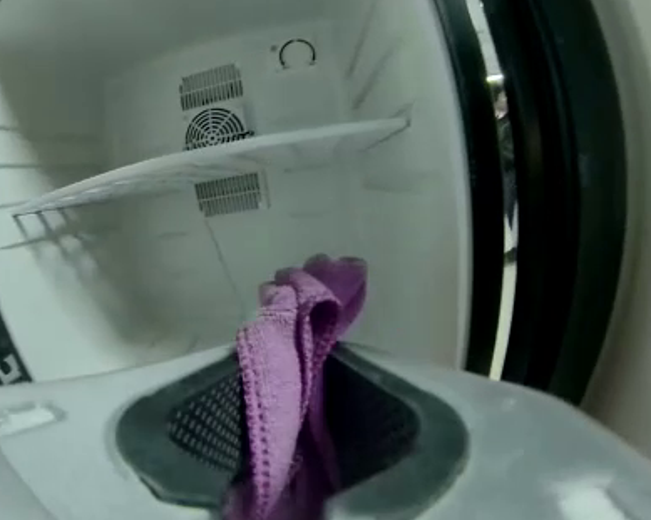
Prompt: How far is the point at x=270, y=326 from me, looking through this camera?
Response: Close to 8.6 cm.

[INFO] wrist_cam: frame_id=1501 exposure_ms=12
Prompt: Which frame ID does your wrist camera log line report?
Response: The log line reports frame ID 1501.

Prompt: Which one is less deep in the scene, the round vent @ x=208, y=129 or the point at x=504, y=40?
Response: The point at x=504, y=40, it seems.

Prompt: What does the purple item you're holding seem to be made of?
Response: It seems to be made of soft fabric with a stitched edge.

Prompt: Now determine: the point at x=84, y=56 or the open fridge @ x=94, y=119, which is farther from the camera?
Response: My answer is the open fridge @ x=94, y=119.

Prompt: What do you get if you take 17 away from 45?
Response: Taking 17 away from 45 gives 28.

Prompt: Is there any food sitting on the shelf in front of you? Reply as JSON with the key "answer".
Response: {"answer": "no"}

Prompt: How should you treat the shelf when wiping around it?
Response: Wipe gently, without pressing down hard.

Prompt: How far is the point at x=469, y=146 from where the picture was taken?
Response: Estimated at 9.1 cm.

